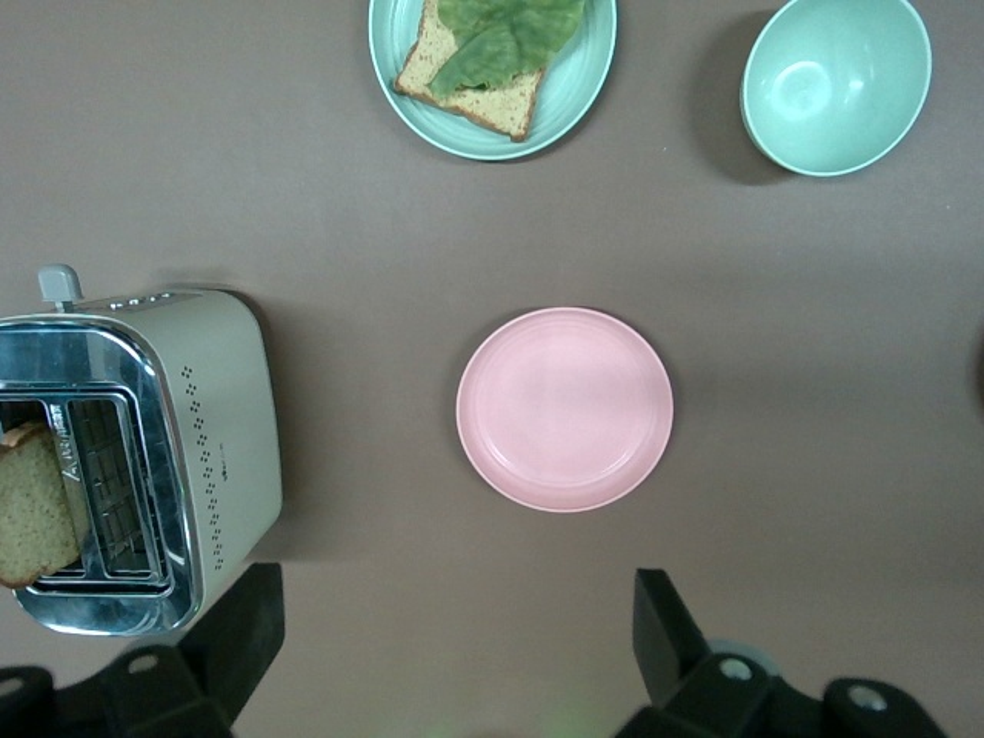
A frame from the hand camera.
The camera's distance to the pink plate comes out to 57 cm.
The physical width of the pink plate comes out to 20 cm.
